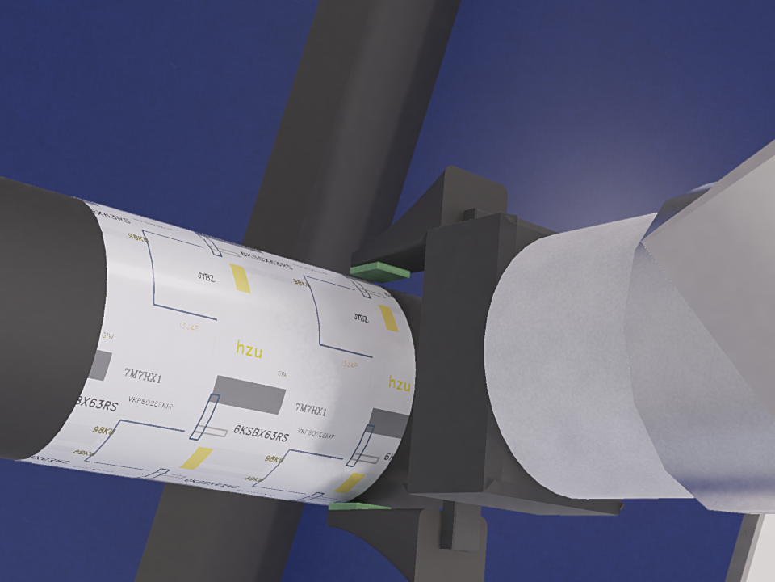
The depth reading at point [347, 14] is 51 cm.
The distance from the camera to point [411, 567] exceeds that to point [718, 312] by 11 cm.
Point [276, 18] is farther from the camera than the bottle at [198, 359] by 122 cm.
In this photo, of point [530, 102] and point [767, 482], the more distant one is point [530, 102].
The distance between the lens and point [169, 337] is 35 cm.
